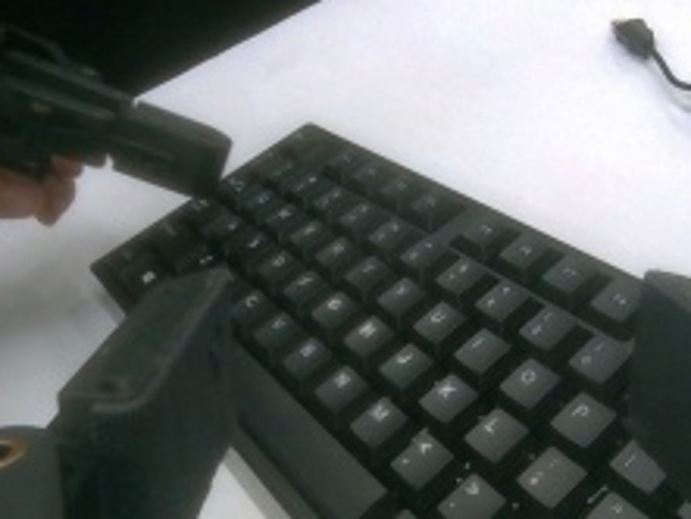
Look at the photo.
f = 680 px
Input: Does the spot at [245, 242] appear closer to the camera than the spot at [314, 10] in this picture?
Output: Yep.
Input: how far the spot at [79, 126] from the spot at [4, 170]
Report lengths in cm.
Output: 3.7 centimetres.
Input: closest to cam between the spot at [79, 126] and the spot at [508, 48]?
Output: The spot at [79, 126].
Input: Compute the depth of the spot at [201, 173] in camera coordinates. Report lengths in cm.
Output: 25.0 centimetres.
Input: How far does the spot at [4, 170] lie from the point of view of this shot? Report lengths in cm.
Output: 24.7 centimetres.
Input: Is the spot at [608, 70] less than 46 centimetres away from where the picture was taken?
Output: Yep.
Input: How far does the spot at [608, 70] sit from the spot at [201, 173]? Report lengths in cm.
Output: 21.6 centimetres.
